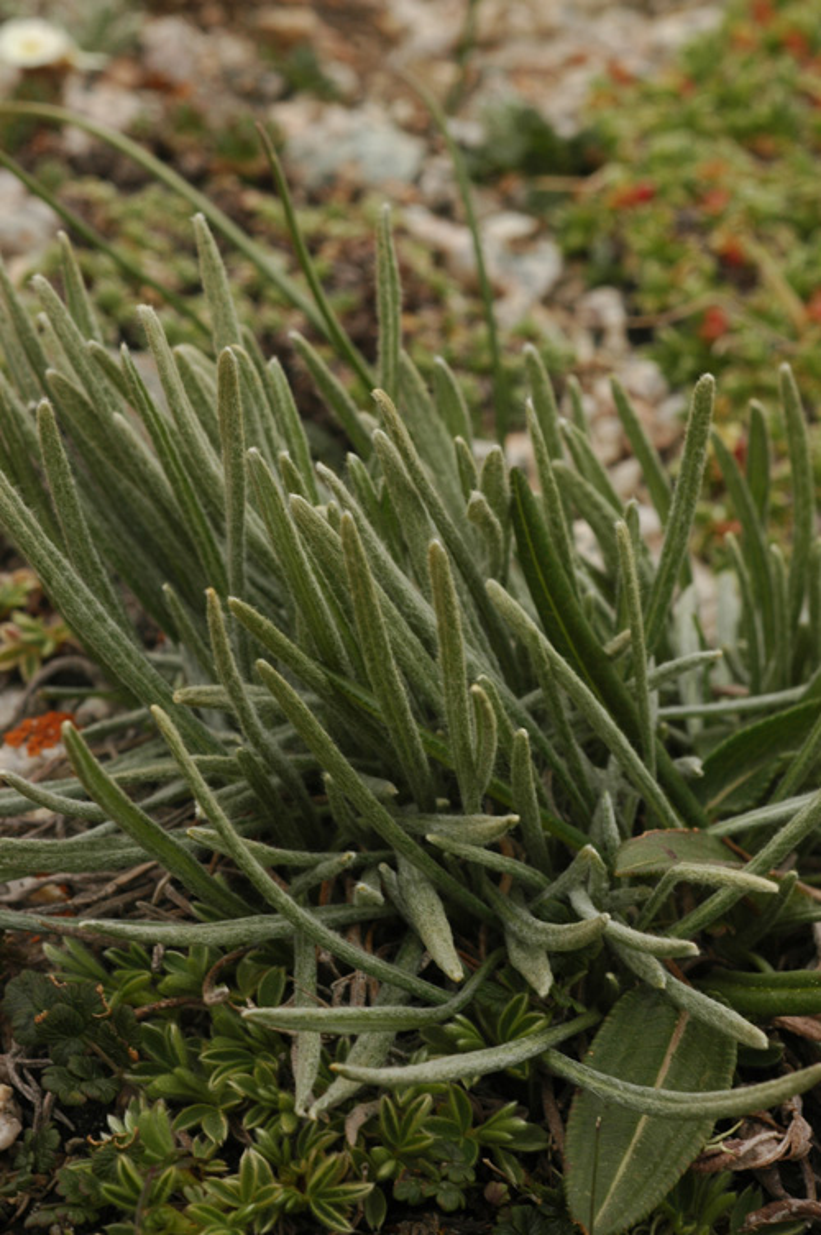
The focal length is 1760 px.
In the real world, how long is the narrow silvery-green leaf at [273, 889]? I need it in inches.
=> 1.8in
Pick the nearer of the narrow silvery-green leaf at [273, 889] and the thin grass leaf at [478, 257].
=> the narrow silvery-green leaf
